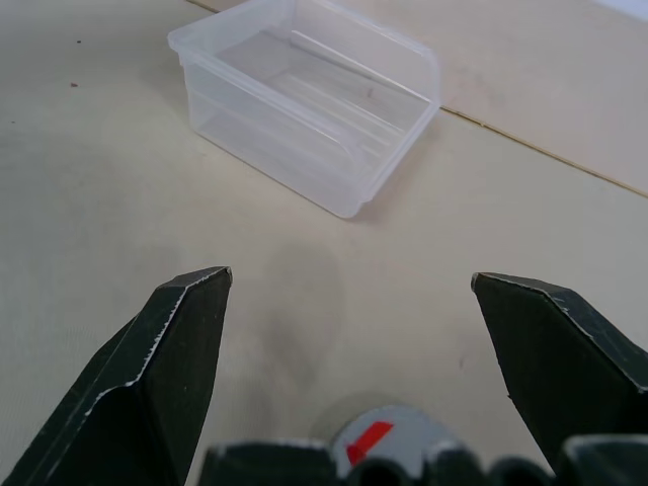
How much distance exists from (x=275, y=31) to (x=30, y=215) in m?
0.148

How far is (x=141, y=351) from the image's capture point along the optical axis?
0.203 feet

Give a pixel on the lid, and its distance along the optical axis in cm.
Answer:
(379, 437), 12.0 cm

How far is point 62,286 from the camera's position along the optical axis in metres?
0.132

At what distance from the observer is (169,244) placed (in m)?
0.152

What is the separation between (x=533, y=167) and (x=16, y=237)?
270 millimetres

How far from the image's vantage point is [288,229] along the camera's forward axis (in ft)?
0.564

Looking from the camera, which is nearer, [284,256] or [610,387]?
[610,387]

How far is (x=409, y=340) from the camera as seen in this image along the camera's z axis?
0.149 metres

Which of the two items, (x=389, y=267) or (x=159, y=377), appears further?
(x=389, y=267)

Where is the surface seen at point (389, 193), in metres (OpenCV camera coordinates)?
(0.035, -0.023, 0.201)

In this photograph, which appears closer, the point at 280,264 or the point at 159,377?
the point at 159,377

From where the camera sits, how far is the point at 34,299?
12.7 cm

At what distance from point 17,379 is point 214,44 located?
0.477 feet

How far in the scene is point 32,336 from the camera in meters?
0.120

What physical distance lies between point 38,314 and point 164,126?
0.350ft

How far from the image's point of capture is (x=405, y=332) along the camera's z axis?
5.95 inches

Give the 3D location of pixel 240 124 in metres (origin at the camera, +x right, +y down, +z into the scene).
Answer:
(-0.033, -0.050, 0.170)
